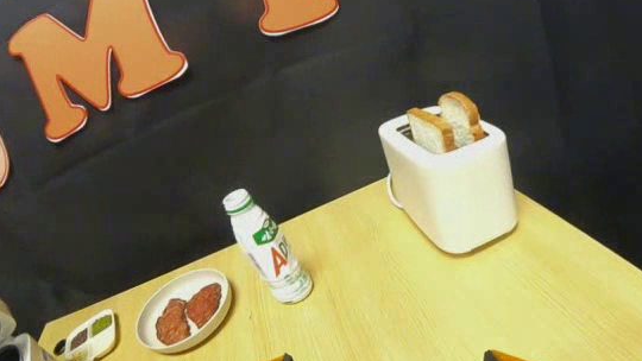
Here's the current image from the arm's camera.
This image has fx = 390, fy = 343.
Q: Quick sanity check: the spot at pixel x=559, y=201 more than 40 centimetres out from the camera?
A: Yep
Q: Does the camera see the spot at pixel x=120, y=156 from a shorter distance than the spot at pixel x=296, y=299?
A: Nope
Q: Identify the one closer to the camera: the spot at pixel x=529, y=296 or the spot at pixel x=403, y=274. Use a full sentence.
A: When the spot at pixel x=529, y=296 and the spot at pixel x=403, y=274 are compared by distance to the camera, the closer is the spot at pixel x=529, y=296.
